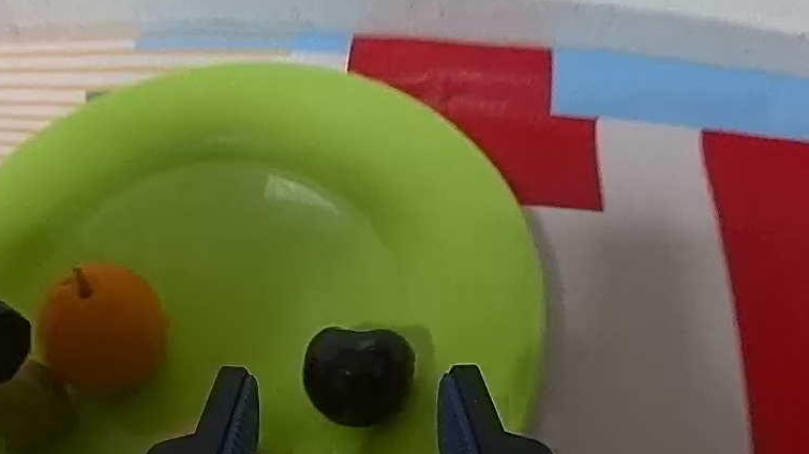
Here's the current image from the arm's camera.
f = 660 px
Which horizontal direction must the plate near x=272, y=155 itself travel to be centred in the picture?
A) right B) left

A

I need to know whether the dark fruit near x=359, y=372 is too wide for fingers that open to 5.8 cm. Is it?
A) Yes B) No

B

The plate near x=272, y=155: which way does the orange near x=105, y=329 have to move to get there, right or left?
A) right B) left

A

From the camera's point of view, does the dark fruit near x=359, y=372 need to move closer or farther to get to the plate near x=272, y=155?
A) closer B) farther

B

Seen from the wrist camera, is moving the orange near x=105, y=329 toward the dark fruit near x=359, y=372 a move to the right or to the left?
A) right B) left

A

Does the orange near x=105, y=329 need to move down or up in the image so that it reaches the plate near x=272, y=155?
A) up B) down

A

